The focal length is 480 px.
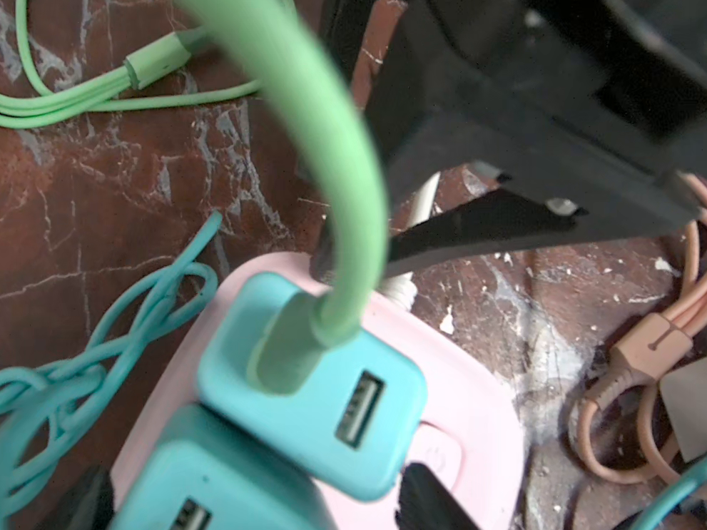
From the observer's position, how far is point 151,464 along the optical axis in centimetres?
8.0

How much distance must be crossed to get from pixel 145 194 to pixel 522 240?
0.120 m

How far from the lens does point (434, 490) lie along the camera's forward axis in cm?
9.1

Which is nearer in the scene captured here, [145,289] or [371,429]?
[371,429]

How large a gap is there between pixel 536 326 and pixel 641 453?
0.167 ft

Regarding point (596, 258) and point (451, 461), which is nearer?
point (451, 461)

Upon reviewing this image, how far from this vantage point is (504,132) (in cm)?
7.5

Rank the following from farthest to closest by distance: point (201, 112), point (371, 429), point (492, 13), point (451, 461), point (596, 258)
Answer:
point (596, 258) → point (201, 112) → point (451, 461) → point (371, 429) → point (492, 13)

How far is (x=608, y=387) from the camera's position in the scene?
0.607ft

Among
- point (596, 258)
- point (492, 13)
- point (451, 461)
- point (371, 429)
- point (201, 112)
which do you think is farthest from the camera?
point (596, 258)

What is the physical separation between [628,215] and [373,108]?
4.9 cm

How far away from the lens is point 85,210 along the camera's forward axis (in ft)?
0.499

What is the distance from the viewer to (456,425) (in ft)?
0.471

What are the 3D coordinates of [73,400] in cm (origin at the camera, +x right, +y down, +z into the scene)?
(-8.6, 3.9, 13.8)

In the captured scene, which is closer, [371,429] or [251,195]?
[371,429]

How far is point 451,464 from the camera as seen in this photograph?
0.141 m

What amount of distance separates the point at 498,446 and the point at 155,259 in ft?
0.381

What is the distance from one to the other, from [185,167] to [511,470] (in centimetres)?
13.3

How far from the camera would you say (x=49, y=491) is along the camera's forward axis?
137mm

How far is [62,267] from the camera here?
0.483 feet

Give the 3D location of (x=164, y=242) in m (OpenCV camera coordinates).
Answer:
(-0.066, -0.007, 0.158)

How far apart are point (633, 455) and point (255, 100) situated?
177 millimetres

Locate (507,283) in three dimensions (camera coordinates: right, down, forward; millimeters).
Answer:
(53, 5, 191)
